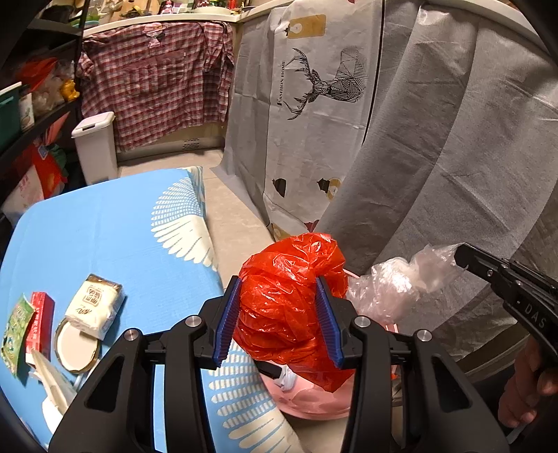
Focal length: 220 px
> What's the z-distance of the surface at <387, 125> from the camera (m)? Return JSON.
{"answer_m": 0.274}
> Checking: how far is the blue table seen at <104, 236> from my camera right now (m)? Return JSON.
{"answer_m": 0.259}
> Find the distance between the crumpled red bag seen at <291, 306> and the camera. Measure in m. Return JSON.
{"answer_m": 0.106}
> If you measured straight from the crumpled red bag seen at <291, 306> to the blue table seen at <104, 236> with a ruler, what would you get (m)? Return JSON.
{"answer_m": 0.326}
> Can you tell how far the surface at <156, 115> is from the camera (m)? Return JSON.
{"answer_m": 0.854}
